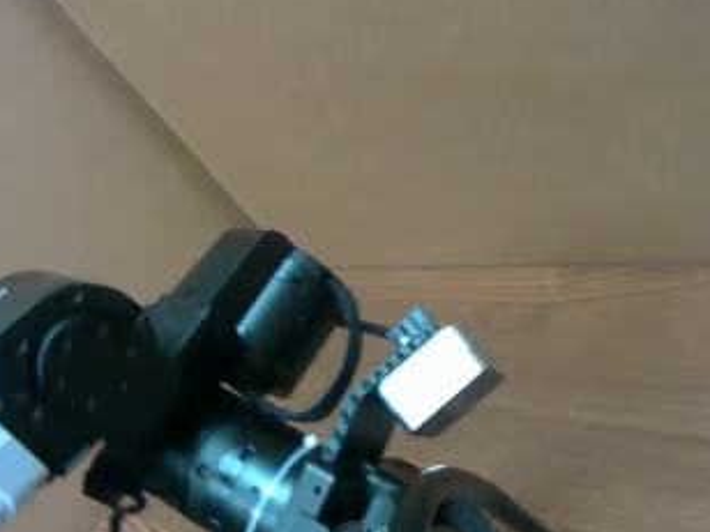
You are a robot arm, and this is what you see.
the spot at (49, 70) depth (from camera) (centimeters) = 92.0
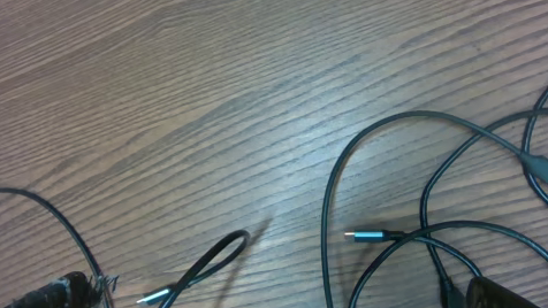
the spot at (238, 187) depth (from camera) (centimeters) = 30.4
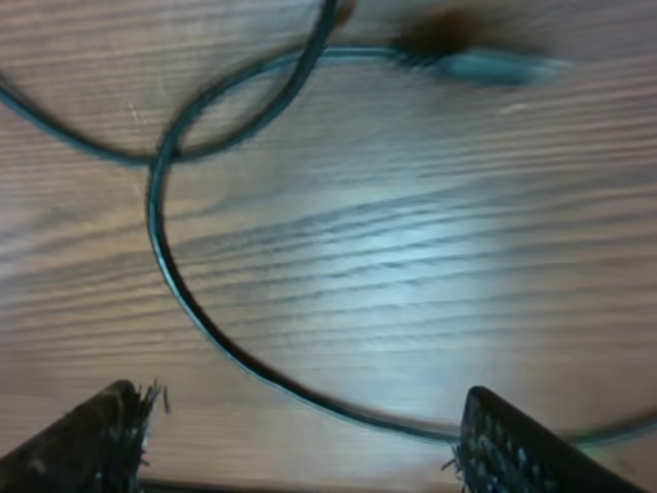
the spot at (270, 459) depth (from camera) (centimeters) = 25.3
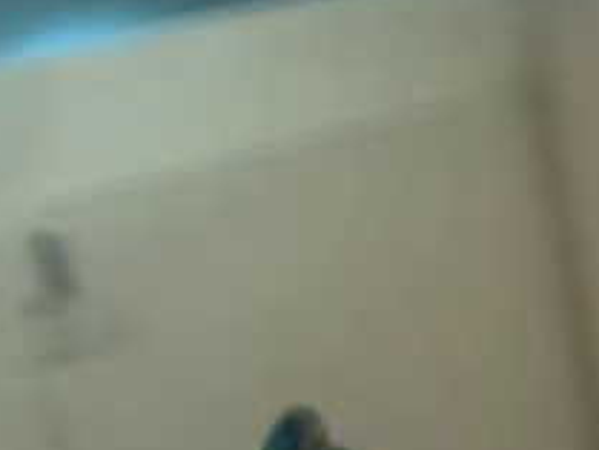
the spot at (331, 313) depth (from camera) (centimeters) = 98.5
